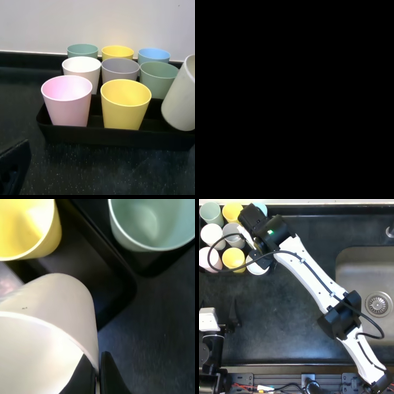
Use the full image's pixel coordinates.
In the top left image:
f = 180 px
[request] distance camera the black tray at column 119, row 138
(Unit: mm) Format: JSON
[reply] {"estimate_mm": 266}
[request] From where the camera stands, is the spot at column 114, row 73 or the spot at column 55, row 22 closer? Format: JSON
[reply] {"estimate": "spot at column 114, row 73"}
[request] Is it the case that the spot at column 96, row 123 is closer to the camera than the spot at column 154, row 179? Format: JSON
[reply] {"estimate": false}
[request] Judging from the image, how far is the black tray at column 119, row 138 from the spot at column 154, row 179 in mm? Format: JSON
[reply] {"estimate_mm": 75}
